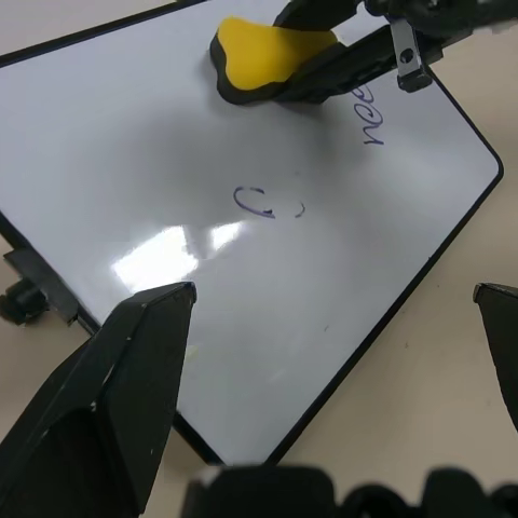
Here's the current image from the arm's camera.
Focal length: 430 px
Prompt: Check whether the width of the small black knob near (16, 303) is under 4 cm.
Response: yes

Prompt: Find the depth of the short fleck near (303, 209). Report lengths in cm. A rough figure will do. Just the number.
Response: 22

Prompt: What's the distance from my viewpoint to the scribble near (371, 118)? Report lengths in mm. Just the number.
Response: 261

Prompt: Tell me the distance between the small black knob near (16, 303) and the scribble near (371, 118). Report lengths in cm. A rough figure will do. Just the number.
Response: 21

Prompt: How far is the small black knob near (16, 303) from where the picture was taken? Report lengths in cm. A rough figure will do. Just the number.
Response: 14

